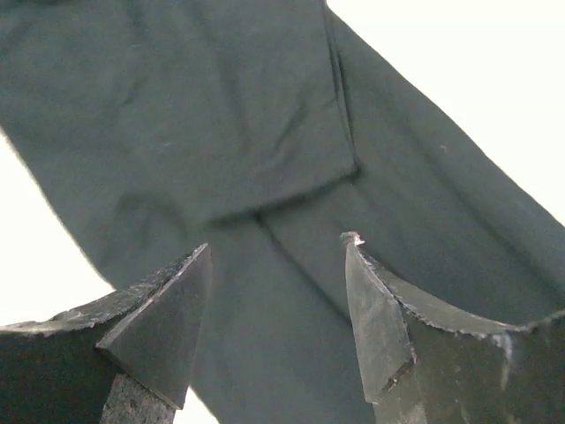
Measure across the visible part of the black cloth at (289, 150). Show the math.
Real size ~ 25.8 cm
Edges: (121, 286), (392, 68)
Size in pixels = sqrt((392 - 121)**2 + (286 - 68)**2) = 348 px
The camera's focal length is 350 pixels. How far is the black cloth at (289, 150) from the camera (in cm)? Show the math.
Distance = focal length * real size / size in pixels = 350 * 25.8 / 348 = 25.9 cm
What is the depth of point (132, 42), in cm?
26.9
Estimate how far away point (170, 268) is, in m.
0.115
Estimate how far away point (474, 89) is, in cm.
23.6
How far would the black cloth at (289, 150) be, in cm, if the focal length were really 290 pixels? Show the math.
Distance = focal length * real size / size in pixels = 290 * 25.8 / 348 = 21.5 cm
